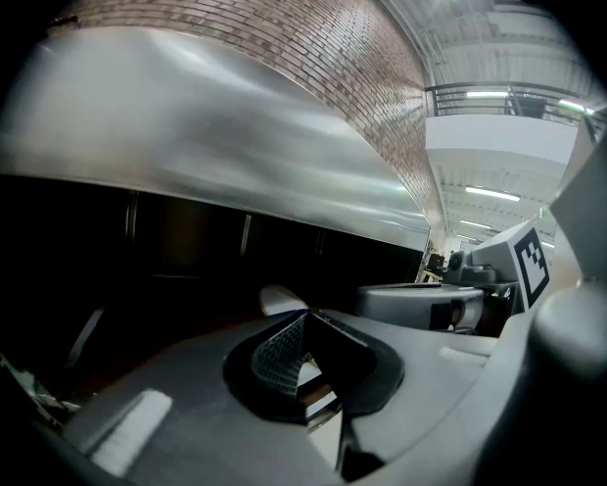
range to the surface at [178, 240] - 366 millimeters.
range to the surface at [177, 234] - 361 millimeters.
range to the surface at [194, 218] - 378 millimeters.
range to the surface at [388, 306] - 105 millimeters.
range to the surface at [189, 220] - 372 millimeters.
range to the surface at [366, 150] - 108 millimeters.
